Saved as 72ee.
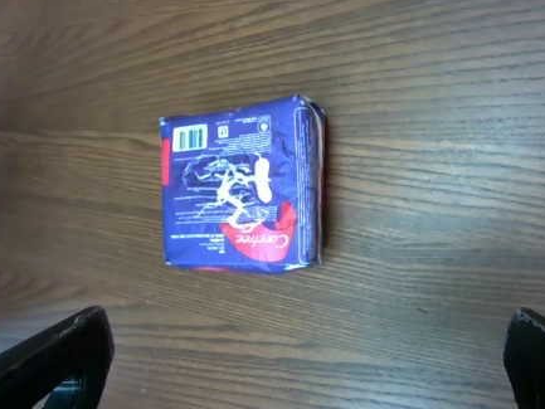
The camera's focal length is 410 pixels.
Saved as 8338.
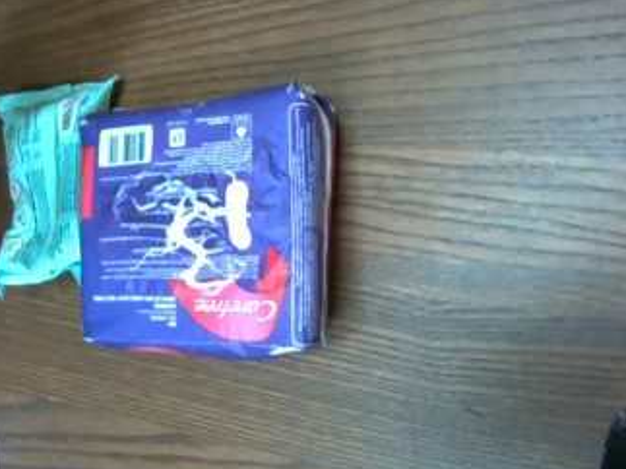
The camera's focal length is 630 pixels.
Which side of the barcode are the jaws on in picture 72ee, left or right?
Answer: right
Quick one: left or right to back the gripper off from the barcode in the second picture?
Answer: right
